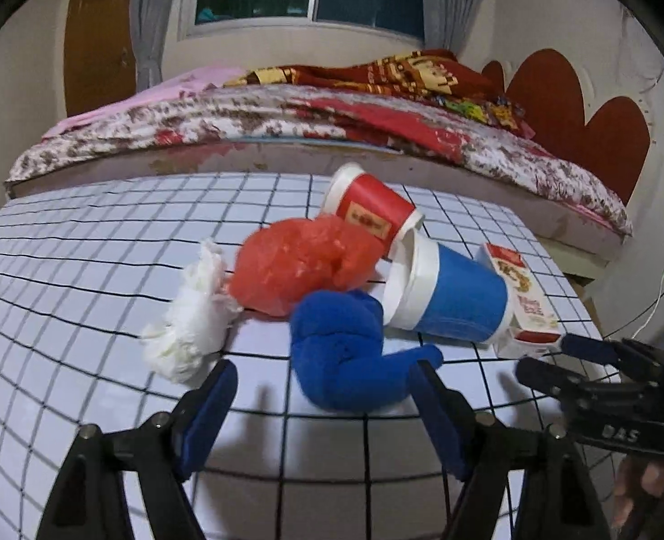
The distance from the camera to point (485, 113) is 968 mm.
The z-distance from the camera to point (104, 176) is 379 mm.
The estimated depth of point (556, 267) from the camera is 294 mm.
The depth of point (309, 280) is 159 mm.
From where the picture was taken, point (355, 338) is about 133 mm away.
